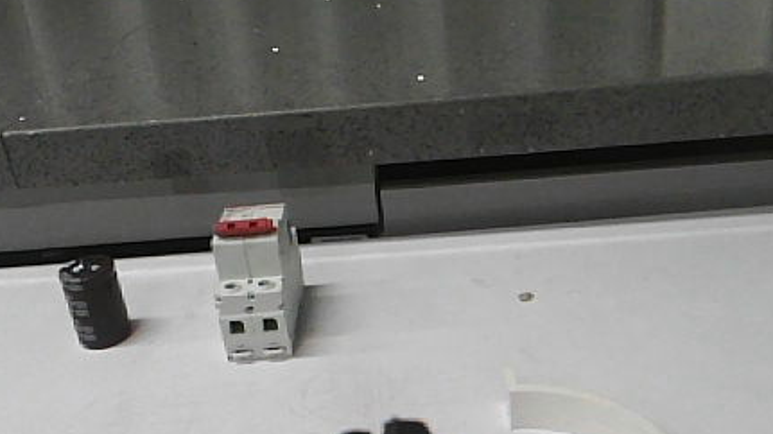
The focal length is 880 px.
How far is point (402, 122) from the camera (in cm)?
54.1
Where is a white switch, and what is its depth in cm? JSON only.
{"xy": [255, 286], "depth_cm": 46.1}
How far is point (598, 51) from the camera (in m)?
0.592
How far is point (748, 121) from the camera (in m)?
0.533
